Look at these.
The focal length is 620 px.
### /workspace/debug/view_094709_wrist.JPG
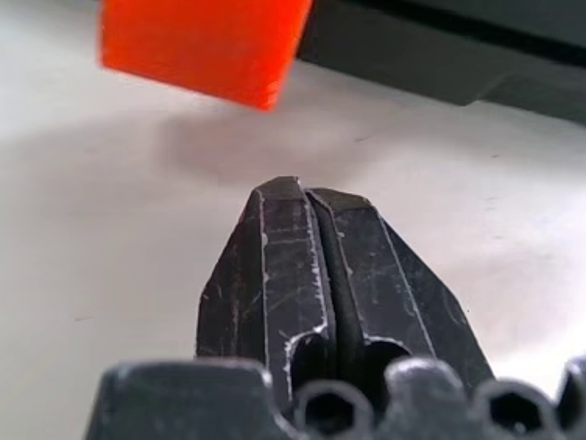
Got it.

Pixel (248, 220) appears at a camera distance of 3.2 in.
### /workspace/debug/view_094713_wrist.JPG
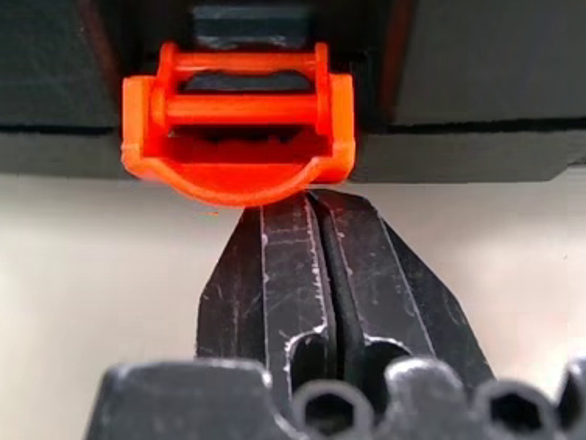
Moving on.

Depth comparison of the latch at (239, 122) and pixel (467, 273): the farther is pixel (467, 273).
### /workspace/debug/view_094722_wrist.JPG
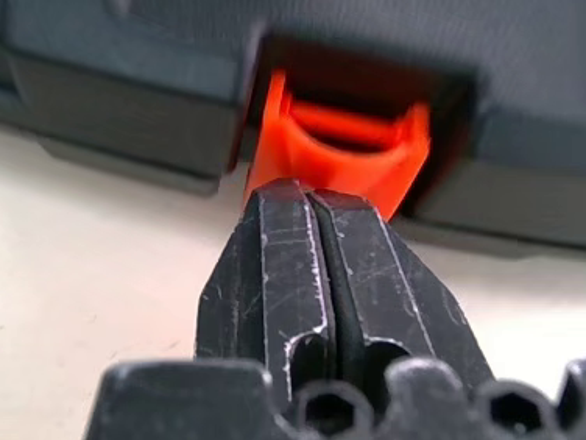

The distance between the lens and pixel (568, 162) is 4.1 in.
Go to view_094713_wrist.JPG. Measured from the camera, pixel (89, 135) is 3.4 in away.
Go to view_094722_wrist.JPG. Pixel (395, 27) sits 4.0 in from the camera.
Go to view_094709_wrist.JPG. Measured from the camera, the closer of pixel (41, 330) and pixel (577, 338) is pixel (41, 330).
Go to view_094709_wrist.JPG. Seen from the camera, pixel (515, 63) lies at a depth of 4.4 in.
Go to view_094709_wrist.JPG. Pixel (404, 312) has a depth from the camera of 2.7 in.
